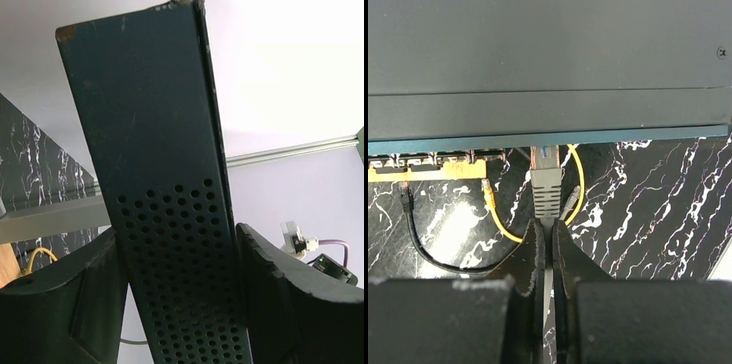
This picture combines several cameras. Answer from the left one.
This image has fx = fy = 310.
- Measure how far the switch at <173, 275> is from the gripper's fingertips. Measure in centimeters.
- ~3.6 cm
